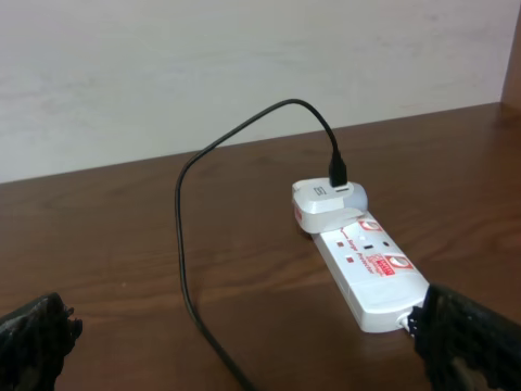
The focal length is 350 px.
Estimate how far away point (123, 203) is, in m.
0.488
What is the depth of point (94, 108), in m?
0.559
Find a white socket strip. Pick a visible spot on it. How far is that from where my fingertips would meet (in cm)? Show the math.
Where the fingertips would meet: at (234, 323), depth: about 9.5 cm
White socket strip: at (382, 284), depth: about 28.0 cm
Forward = object depth - fingertip depth = 28.0 - 9.5 = 18.5 cm
Right of the fingertips: about 11.7 cm
Down from the fingertips: about 3.7 cm
Total distance = sqrt(forward^2 + right^2 + down^2) = sqrt(18.5^2 + 11.7^2 + 3.7^2) = 22.2 cm
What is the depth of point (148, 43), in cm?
52.5
